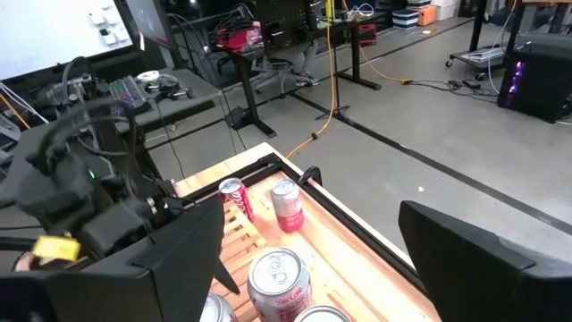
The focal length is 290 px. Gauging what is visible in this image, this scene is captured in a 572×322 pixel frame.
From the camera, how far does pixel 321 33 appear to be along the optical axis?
2.542 meters

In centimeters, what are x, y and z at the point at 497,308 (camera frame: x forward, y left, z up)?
(6.4, -4.6, -3.3)

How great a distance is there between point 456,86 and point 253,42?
211.8 centimetres

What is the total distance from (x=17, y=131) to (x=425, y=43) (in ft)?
15.800

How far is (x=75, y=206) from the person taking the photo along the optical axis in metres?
0.285

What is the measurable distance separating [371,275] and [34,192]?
0.540 m

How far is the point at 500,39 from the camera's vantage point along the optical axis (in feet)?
10.396

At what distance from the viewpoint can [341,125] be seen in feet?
8.914

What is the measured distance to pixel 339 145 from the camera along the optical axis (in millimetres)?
2466

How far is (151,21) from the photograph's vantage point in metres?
1.052

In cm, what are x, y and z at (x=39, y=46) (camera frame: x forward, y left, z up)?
(250.3, 220.2, 99.2)

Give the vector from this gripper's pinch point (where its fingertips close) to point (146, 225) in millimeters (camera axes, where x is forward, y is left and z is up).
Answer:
(181, 157, -47)

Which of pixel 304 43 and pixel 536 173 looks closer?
pixel 536 173

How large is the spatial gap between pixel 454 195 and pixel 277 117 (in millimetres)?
1826

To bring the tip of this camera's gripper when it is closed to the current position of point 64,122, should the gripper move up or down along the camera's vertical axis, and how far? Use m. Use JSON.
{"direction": "up", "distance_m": 0.060}

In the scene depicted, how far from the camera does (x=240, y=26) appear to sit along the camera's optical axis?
2607 mm

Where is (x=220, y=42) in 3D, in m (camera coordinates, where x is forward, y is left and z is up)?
(2.698, 0.667, 1.105)

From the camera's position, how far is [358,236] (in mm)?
651

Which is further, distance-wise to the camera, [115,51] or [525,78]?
[115,51]

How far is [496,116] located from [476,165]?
75.1 cm

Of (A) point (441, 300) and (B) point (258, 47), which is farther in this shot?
(B) point (258, 47)

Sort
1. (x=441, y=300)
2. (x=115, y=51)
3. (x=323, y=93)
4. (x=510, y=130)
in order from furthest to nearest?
(x=323, y=93), (x=115, y=51), (x=510, y=130), (x=441, y=300)

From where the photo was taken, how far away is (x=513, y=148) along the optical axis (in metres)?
2.108

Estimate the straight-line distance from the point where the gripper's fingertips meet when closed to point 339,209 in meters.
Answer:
0.628

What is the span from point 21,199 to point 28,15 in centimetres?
311.7

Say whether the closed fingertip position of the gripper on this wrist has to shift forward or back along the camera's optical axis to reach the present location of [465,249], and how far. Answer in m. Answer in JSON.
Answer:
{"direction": "back", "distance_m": 0.037}

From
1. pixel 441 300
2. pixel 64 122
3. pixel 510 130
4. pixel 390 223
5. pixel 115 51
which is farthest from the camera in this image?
pixel 115 51
